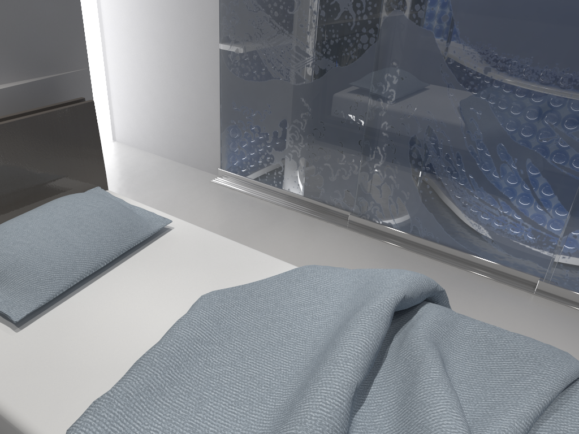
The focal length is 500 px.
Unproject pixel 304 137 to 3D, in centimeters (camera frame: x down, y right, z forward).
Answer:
(-47, 9, 299)

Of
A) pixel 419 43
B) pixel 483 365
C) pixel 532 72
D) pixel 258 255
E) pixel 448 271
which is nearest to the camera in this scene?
pixel 483 365

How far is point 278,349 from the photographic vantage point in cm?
144

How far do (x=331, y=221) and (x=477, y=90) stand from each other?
1122mm

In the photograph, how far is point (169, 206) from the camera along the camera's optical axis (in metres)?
3.10

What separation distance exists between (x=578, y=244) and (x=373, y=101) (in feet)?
3.96

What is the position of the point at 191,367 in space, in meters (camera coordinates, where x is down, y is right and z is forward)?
(0.40, -0.26, 1.34)

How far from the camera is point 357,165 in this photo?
287 cm

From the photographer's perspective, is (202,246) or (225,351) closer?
(225,351)

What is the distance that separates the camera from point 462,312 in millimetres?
2357

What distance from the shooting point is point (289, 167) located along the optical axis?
3133 mm

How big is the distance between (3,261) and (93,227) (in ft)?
1.01

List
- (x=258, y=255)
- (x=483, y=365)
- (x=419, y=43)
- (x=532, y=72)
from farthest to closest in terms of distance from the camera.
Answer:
(x=419, y=43), (x=532, y=72), (x=258, y=255), (x=483, y=365)

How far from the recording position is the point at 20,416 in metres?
1.23

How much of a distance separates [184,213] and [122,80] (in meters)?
1.31

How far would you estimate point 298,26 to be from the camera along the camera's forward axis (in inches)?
108

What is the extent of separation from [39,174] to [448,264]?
6.68ft

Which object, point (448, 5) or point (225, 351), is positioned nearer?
point (225, 351)

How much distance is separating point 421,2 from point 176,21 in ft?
5.30

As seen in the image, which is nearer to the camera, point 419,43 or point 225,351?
point 225,351

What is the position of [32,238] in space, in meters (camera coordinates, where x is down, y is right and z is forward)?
(0.07, -0.85, 1.65)

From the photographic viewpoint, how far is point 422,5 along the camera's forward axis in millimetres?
2328

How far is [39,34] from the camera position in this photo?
2.11 m
